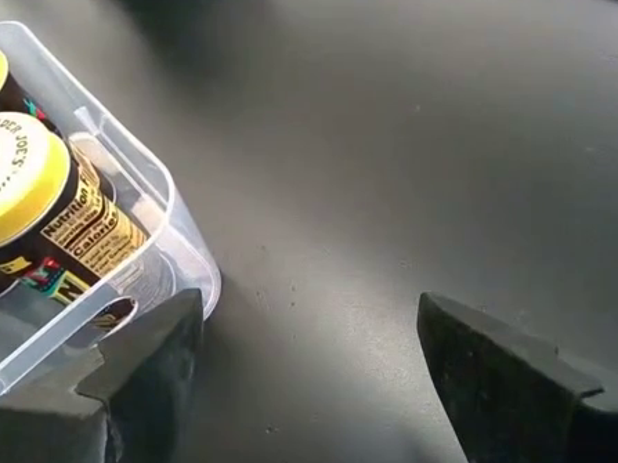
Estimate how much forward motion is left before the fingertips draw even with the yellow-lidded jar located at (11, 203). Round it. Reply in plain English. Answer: The approach depth from the fingertips to the yellow-lidded jar located at (11, 203) is about 4 centimetres.
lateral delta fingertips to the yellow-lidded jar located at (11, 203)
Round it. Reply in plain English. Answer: For the fingers to line up with the yellow-lidded jar located at (11, 203), the hand should shift 9 centimetres to the left.
